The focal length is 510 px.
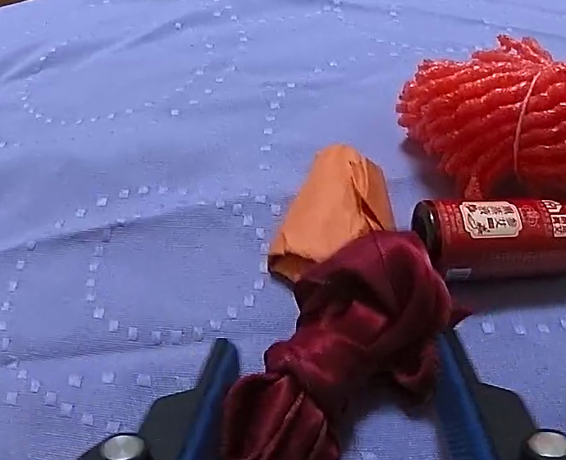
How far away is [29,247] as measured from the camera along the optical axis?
16.0 cm

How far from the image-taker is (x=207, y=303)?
14.4 cm

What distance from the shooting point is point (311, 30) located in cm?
24.0

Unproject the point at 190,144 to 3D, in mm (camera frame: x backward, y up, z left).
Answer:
(-189, 32, 36)

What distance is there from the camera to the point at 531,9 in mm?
260

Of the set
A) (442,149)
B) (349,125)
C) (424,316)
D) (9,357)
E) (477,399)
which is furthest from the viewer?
(349,125)

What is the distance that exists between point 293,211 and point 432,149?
51 millimetres

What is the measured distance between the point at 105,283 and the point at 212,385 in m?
0.065

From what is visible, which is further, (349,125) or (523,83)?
(349,125)

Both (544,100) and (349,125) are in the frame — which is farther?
(349,125)

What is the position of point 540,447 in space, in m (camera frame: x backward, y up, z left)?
(-0.069, -0.036, -0.042)

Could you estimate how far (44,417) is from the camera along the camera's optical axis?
0.396 feet

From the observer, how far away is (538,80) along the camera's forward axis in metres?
0.133

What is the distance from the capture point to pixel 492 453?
72 mm

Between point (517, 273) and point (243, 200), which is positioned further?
point (243, 200)

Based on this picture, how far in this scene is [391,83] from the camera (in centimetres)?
20.9

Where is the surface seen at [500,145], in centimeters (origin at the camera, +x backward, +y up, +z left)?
(-14.0, 2.6, -6.5)

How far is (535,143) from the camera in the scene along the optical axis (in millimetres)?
133

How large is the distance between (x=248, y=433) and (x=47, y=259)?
9.4 cm

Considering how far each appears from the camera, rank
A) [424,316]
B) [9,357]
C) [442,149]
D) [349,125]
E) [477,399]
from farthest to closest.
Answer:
1. [349,125]
2. [442,149]
3. [9,357]
4. [424,316]
5. [477,399]

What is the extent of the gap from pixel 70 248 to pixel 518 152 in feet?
0.478

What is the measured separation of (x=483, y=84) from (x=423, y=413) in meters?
0.097
